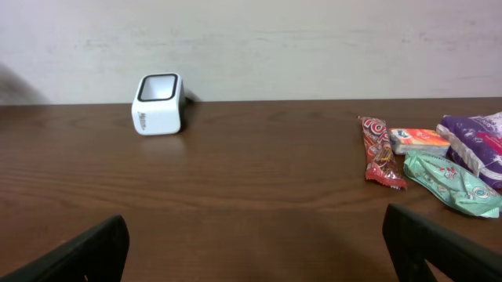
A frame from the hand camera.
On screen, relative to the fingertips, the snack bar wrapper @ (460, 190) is higher.
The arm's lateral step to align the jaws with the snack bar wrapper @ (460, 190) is 0.25 m to the right.
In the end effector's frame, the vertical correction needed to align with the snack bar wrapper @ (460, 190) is 0.10 m down.
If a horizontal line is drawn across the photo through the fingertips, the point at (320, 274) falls below it.
